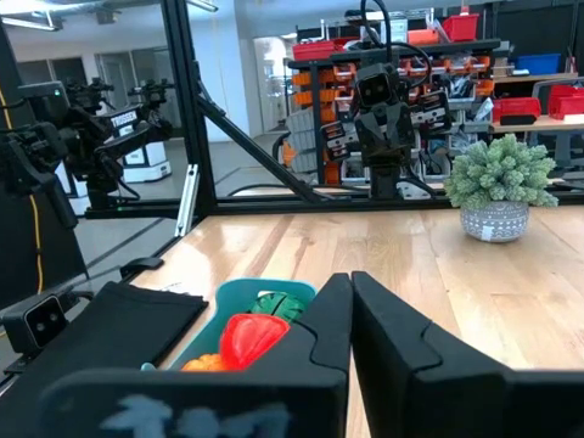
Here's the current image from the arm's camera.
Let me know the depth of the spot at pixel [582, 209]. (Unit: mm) Around 630 mm
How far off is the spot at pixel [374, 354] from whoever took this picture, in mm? Around 75 mm
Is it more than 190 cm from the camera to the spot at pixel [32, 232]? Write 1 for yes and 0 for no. 1
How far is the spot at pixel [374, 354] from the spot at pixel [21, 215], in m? Around 2.755 m
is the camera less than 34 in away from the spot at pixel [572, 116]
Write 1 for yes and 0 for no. 0
